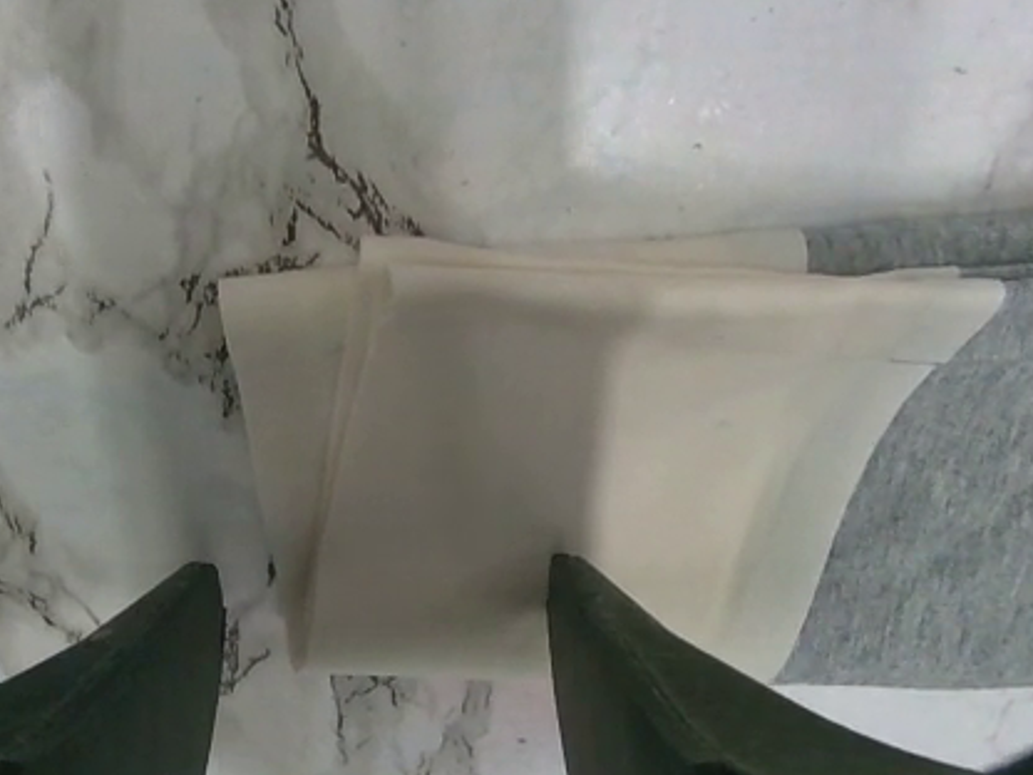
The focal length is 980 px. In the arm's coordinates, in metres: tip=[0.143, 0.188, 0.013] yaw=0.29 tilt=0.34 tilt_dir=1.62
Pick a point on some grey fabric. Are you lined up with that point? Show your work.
Grey fabric: at (1026, 525)
Spot straight below the gripper: (384, 576)
Error right in the image ≈ 0.099 m
Error up in the image ≈ 0.006 m
Image right, in the arm's axes = (cos(yaw), sin(yaw)) = (cos(0.29), sin(0.29)) = (0.958, 0.286)
Image up, in the arm's axes = (-sin(yaw), cos(yaw)) = (-0.286, 0.958)
Move = error right · image right + error up · image up = 0.099 · (0.958, 0.286) + 0.006 · (-0.286, 0.958) = (0.093, 0.034) m
Target = tip + move = (0.143, 0.188) + (0.093, 0.034) = (0.236, 0.222) m
Length of the move = √(0.093² + 0.034²) = 0.099 m
Lined up (within 0.02 m)? 0.099 ≥ 0.02, so no
